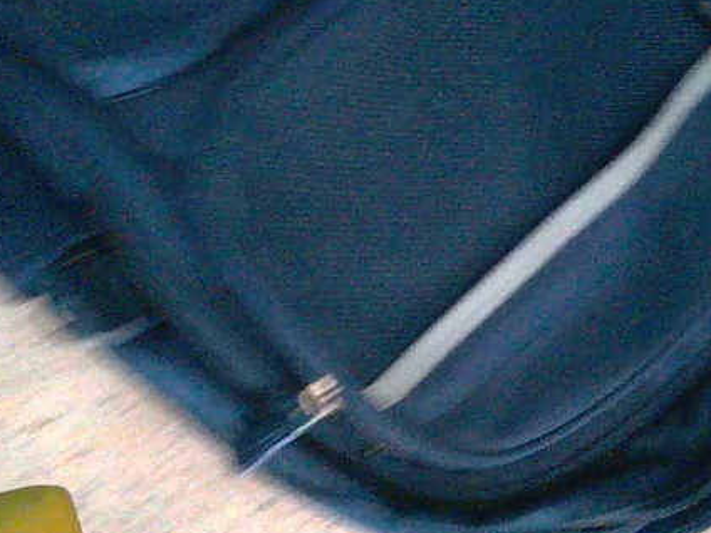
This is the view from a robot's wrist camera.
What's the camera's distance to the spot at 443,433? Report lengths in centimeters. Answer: 21.1
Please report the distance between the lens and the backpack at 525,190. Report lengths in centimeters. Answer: 21.8
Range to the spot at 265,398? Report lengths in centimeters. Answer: 21.4
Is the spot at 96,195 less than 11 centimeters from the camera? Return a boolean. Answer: false
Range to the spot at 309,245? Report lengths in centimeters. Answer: 20.0
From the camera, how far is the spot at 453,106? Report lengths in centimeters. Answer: 21.5
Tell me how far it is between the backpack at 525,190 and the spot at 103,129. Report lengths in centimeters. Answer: 13.7
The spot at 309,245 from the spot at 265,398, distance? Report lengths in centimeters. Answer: 5.4
